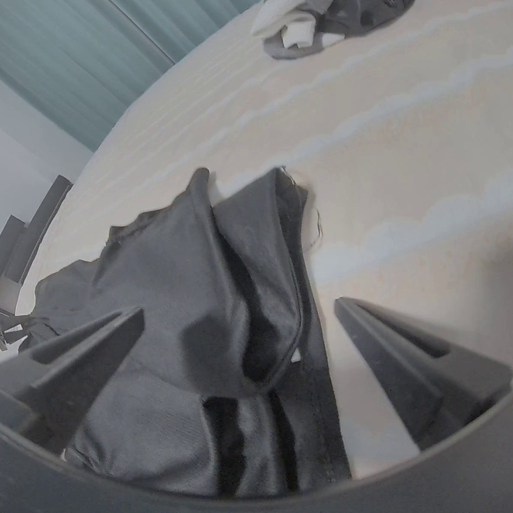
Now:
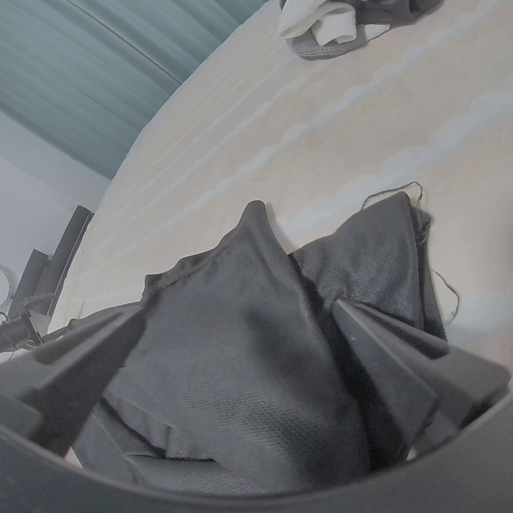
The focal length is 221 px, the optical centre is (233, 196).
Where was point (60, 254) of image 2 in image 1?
[37, 222]
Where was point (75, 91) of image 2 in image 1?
[68, 59]
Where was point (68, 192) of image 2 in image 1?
[49, 160]
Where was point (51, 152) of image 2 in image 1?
[38, 119]
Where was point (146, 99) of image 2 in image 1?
[138, 76]
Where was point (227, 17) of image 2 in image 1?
[228, 5]
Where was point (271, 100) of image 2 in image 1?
[238, 90]
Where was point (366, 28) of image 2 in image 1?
[324, 36]
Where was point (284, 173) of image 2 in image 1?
[229, 150]
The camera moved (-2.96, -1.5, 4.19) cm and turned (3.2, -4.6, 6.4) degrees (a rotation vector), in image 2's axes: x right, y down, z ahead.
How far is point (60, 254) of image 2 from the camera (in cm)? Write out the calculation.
Same point in image 1: (37, 222)
Lens distortion: too large to triangulate
Depth by eye ≈ 187.2 cm
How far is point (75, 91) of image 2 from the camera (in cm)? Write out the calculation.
Same point in image 1: (68, 59)
Lens distortion: too large to triangulate
Depth by eye ≈ 161.4 cm
